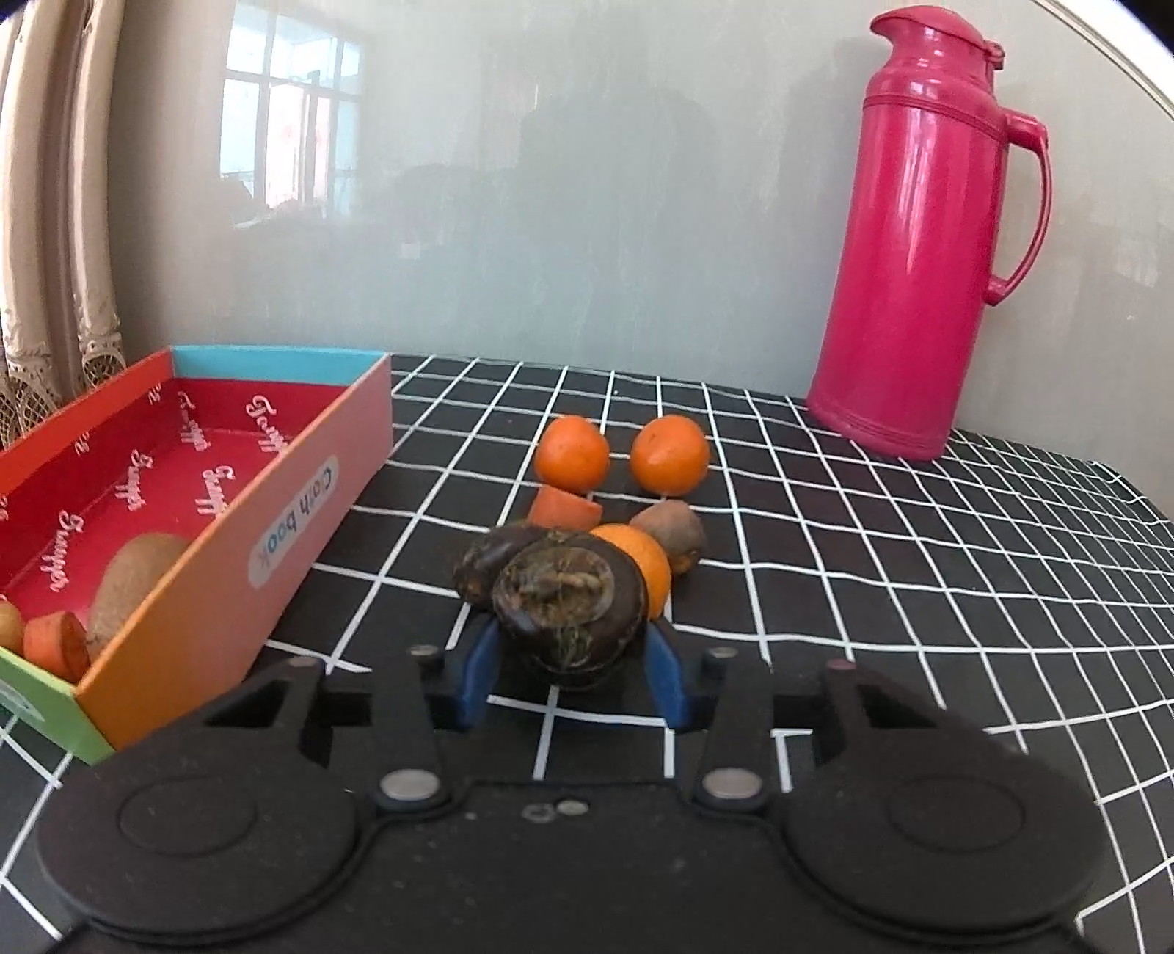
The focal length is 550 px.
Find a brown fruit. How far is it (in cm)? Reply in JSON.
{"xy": [672, 529], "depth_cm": 22.0}
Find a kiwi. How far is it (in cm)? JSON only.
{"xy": [136, 580], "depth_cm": 12.7}
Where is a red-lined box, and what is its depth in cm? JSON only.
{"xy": [294, 529], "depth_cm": 19.1}
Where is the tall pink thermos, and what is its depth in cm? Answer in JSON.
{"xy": [932, 243], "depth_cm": 30.3}
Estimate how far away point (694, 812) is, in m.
0.052
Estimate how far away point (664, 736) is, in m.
0.163
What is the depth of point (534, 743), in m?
0.158
